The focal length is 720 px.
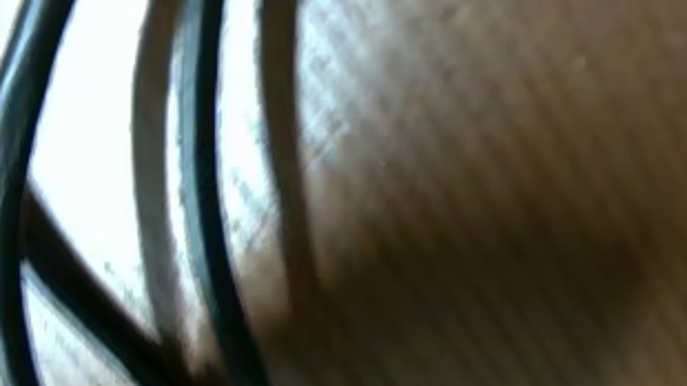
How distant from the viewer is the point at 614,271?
85 millimetres

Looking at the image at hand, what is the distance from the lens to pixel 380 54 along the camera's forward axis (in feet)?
0.28

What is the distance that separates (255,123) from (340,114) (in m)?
0.01

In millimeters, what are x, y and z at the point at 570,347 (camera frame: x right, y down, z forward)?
(30, 20, 91)

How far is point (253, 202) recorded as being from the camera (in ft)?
0.32

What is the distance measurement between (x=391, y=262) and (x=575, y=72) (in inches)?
1.33

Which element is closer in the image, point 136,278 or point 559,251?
point 559,251

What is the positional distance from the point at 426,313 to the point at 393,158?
0.02 m

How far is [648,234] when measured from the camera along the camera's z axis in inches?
3.24

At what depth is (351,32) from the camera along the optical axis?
0.277 feet

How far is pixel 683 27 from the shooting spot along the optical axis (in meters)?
0.07

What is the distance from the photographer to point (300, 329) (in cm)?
10.3

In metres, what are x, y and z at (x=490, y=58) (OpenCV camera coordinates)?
(0.017, -0.015, 0.081)

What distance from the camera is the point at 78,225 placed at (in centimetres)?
10.7

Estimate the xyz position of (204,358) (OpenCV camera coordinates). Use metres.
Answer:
(-0.021, 0.025, 0.110)

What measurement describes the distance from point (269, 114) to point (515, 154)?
3.1cm

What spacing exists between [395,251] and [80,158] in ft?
0.14

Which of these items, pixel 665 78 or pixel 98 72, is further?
pixel 98 72

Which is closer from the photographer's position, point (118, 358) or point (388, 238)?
point (388, 238)

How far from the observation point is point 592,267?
0.09 meters

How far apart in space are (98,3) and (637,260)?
0.238 feet
